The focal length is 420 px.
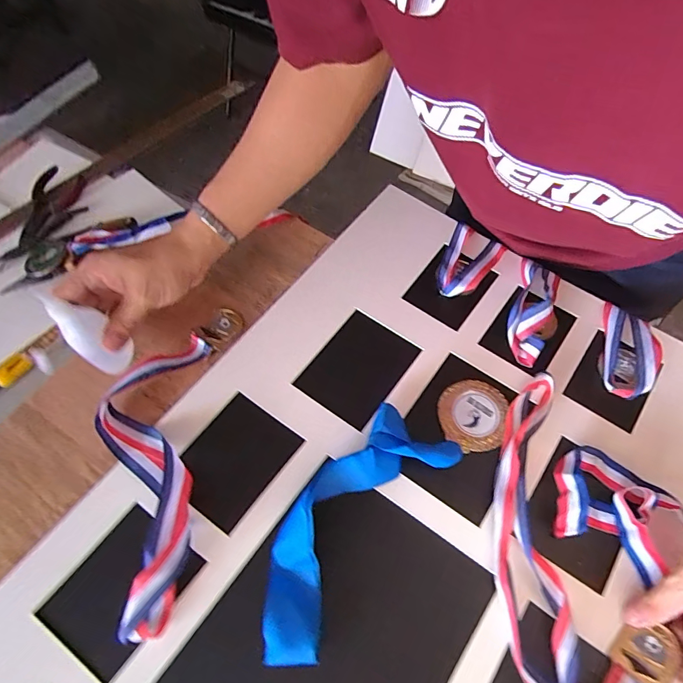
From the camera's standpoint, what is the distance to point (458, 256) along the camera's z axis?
0.503 meters

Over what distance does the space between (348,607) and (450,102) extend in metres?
0.423

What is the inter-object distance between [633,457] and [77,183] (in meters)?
0.716

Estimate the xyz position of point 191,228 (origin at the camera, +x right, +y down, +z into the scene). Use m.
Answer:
(-0.136, -0.102, 0.418)

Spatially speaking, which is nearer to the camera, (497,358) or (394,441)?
(394,441)

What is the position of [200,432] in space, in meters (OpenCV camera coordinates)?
(-0.135, 0.091, 0.422)

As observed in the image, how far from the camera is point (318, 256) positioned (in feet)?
1.705

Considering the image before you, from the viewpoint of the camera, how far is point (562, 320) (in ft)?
1.520

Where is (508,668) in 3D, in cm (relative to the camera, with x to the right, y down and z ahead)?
(13.3, 26.2, 30.6)

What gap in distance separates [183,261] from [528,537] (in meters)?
0.395

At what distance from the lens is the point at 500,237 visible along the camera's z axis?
0.511m

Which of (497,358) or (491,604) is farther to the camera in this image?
(497,358)

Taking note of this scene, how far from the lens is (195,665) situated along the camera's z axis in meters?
0.331

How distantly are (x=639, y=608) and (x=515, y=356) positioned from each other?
246 mm

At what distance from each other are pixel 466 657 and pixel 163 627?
0.805 ft

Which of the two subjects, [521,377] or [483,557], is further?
[521,377]

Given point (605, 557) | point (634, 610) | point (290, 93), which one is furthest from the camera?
point (290, 93)

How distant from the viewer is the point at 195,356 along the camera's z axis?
1.494 ft

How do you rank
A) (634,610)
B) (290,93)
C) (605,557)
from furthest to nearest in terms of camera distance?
(290,93), (605,557), (634,610)

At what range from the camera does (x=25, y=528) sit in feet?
1.278

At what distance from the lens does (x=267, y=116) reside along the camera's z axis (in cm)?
41.9

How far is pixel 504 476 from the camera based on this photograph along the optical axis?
37.3cm

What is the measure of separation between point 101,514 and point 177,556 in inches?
3.58
